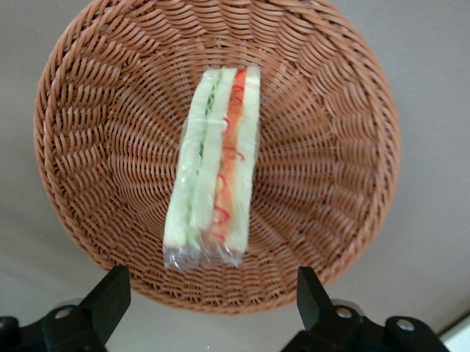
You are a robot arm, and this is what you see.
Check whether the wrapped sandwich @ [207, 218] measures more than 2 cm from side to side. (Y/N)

Y

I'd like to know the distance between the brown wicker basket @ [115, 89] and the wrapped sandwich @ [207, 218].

My estimate is 16.7 cm.

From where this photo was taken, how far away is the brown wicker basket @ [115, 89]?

It's roughly 25.6 cm from the lens.

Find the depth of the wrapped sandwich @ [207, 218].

16.4 cm, roughly.

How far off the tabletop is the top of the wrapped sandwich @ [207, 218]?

It reaches 13.6 cm.

